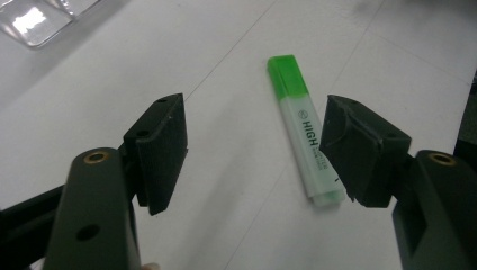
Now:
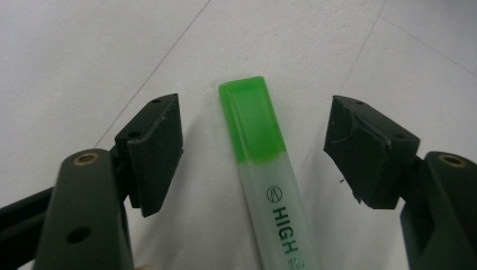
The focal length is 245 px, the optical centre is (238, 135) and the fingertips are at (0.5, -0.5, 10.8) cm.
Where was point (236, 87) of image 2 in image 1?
[279, 58]
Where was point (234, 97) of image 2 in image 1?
[278, 64]
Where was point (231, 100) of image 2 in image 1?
[276, 66]
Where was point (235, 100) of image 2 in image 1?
[279, 65]
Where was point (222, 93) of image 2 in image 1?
[270, 64]
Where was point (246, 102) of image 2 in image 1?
[286, 67]
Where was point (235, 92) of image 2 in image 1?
[279, 61]
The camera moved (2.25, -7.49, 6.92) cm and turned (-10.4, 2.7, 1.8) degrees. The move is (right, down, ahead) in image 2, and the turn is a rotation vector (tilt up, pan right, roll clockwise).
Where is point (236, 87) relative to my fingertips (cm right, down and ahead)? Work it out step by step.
Match in image 1: (279, 58)
Lens distortion: small
With the camera's turn undone = (279, 58) rotated by (10.4, -2.7, -1.8) degrees = (267, 5)
Shift in y = 5 - 87 = -82 px
Pixels from centre = 5 - 135 = -130 px
Depth = (focal length * move down - pixels from centre * move ahead) / shift = (245 * (-7.49) - (-130) * 6.92) / (-82) = (-1835.05 - (-899.6)) / (-82) = -935.45 / (-82) = 11.4 cm
Right of the camera = (x - centre x) * depth / focal length = (236 - 238) * 11.4 / 245 = -0.1 cm
Down from the camera = (y - centre y) * depth / focal length = (87 - 135) * 11.4 / 245 = -2.2 cm
From the fingertips = (right, down, depth) - fingertips = (-0.1, -2.2, 11.4) - (0.5, -0.5, 10.8) = (-0.6, -1.7, 0.6) cm
Between the fingers? maybe
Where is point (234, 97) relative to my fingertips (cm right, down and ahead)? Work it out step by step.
Match in image 1: (278, 64)
Lens distortion: small
With the camera's turn undone = (278, 64) rotated by (10.4, -2.7, -1.8) degrees = (266, 12)
Shift in y = 12 - 97 = -85 px
Pixels from centre = 12 - 135 = -123 px
Depth = (focal length * move down - pixels from centre * move ahead) / shift = (245 * (-7.49) - (-123) * 6.92) / (-85) = (-1835.05 - (-851.16)) / (-85) = -983.89 / (-85) = 11.6 cm
Right of the camera = (x - centre x) * depth / focal length = (234 - 238) * 11.6 / 245 = -0.2 cm
Down from the camera = (y - centre y) * depth / focal length = (97 - 135) * 11.6 / 245 = -1.8 cm
From the fingertips = (right, down, depth) - fingertips = (-0.2, -1.8, 11.6) - (0.5, -0.5, 10.8) = (-0.7, -1.3, 0.8) cm
Between the fingers? maybe
